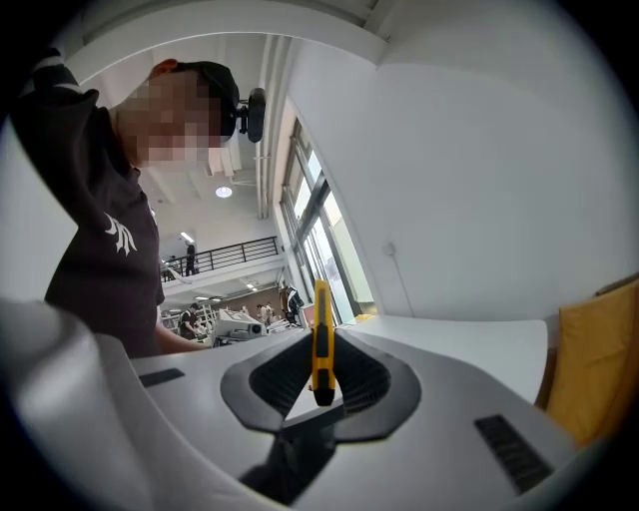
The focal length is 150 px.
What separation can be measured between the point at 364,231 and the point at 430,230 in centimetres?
60.3

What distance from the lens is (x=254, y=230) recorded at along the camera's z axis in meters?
5.452

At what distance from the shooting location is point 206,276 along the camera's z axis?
4376 millimetres

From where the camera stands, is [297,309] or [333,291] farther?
[297,309]

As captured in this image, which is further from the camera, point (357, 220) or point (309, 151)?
point (309, 151)

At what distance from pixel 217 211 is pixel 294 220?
11.288 ft

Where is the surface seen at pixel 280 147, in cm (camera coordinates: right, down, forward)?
(-100.6, -259.6, 311.7)

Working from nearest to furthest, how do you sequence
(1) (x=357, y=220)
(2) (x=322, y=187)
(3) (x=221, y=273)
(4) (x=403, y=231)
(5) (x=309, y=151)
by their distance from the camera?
(4) (x=403, y=231)
(1) (x=357, y=220)
(2) (x=322, y=187)
(5) (x=309, y=151)
(3) (x=221, y=273)

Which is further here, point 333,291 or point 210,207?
point 210,207

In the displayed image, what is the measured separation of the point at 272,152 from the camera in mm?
3355

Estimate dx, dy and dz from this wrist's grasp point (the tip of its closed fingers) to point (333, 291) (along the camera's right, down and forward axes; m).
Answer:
(0.251, 0.692, 2.821)

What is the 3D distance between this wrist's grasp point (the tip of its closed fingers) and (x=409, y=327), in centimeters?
96.3

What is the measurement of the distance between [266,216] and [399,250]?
5.634 meters

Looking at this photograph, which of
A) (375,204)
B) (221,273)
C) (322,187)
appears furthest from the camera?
(221,273)

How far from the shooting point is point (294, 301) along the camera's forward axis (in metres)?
4.034

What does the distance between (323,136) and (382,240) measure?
138.0 cm

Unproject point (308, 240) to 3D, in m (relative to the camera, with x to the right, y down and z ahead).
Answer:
(-0.323, -0.342, 3.523)

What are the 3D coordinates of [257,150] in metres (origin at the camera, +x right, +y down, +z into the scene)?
(-1.612, -2.608, 3.146)

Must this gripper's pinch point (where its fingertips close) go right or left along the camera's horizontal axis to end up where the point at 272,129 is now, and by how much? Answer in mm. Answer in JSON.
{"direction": "left", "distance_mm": 1139}

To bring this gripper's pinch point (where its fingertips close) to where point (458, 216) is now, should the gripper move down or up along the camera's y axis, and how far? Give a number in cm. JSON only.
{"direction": "up", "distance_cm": 25.5}

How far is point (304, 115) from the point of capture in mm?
1742

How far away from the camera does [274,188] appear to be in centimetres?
431.9

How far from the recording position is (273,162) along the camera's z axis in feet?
11.673

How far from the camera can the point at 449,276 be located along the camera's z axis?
718 mm

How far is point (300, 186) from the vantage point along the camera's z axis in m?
3.675

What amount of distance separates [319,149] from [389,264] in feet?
5.182

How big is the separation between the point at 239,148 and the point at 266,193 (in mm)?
1651
